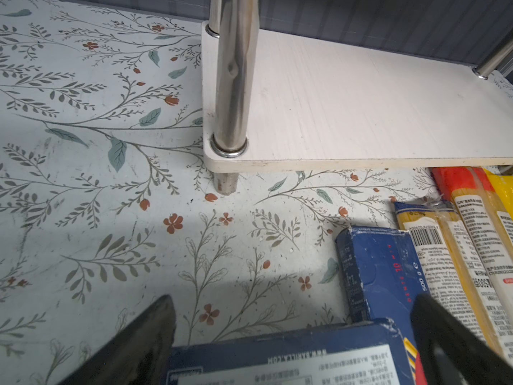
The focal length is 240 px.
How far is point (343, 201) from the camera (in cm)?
28.5
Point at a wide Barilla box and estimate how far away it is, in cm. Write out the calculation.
Position in the image: (385, 282)
Endpoints: (349, 304), (428, 288)
Span in the image = √((428 − 349)² + (304 − 288)²) = 81 px
Physical span ≈ 7.1 cm
Depth = focal length × physical span / span in the image = 240 × 7.1 / 81 = 21.0 cm
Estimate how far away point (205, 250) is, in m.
0.21
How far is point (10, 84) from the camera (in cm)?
24.7
